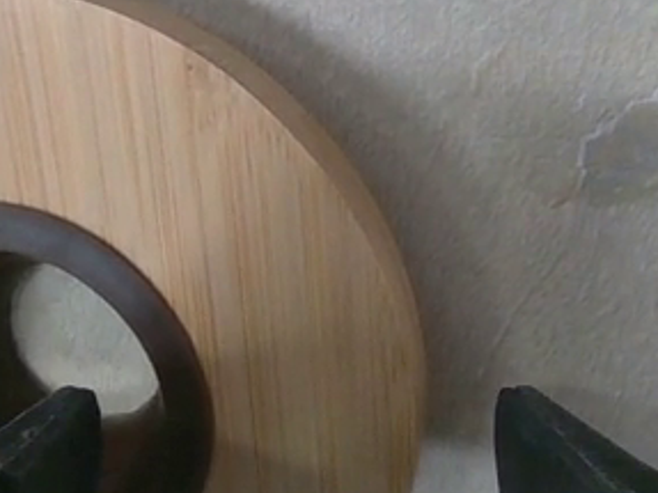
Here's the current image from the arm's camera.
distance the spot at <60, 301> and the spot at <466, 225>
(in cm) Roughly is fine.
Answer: approximately 7 centimetres
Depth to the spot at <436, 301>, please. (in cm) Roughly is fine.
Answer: approximately 15 centimetres
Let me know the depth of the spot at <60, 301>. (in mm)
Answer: approximately 168 millimetres
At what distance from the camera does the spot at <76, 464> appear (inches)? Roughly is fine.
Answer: approximately 5 inches
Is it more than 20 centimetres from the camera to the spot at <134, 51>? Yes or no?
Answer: no
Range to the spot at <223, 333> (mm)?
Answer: approximately 135 millimetres
